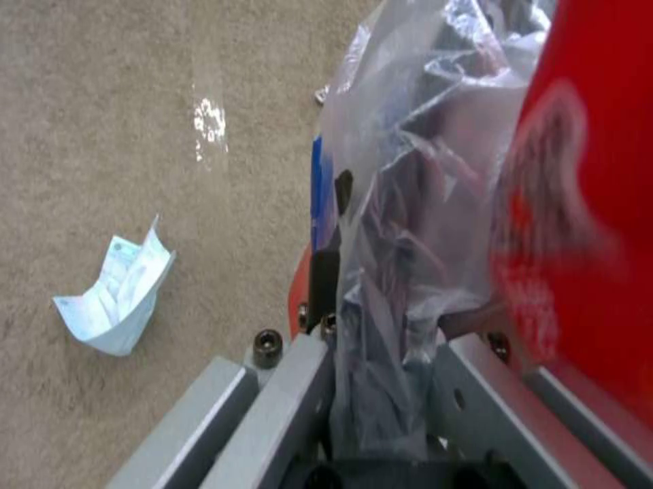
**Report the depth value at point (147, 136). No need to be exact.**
Approx. 424 mm.

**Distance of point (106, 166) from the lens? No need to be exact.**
Approx. 394 mm.

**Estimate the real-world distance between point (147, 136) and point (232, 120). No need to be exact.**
Approx. 112 mm.

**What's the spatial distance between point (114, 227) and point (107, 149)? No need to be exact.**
Approx. 80 mm.

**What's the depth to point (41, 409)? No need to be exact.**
Approx. 307 mm.

